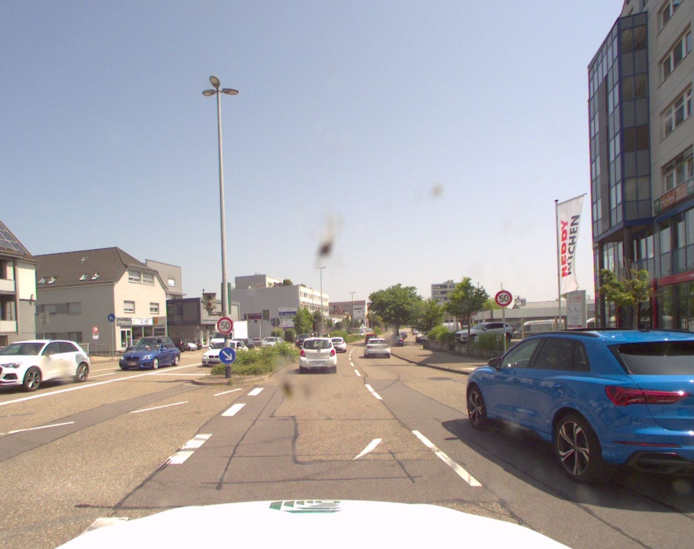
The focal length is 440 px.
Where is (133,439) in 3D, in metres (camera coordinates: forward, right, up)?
(6.10, -3.26, -2.46)

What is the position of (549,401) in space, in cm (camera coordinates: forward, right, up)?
(524, 231, -147)

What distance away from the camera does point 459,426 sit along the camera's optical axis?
744cm

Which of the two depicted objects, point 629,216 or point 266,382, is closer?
point 266,382

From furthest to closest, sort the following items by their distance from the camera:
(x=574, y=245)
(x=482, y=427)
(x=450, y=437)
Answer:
1. (x=574, y=245)
2. (x=482, y=427)
3. (x=450, y=437)

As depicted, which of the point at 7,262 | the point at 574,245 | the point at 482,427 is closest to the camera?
the point at 482,427

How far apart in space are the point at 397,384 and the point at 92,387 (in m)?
10.0

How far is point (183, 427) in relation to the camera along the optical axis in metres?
7.07

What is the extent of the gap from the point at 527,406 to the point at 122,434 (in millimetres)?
6018

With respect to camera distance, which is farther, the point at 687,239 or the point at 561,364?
the point at 687,239

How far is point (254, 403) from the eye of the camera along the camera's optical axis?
989cm

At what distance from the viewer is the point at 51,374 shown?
13.0 meters

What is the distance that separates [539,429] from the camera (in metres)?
5.36

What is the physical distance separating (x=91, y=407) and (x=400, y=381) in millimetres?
9718

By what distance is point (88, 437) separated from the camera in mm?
6210

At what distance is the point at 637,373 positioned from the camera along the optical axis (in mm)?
4218

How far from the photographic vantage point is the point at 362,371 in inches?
769

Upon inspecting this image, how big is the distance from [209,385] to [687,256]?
25.2 meters

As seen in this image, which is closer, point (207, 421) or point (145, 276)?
point (207, 421)

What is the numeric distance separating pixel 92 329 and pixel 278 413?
3840 centimetres

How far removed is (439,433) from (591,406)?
2612 mm

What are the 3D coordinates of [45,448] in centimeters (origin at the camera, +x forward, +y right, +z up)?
(555, -431, -241)

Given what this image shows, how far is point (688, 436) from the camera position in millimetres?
3689
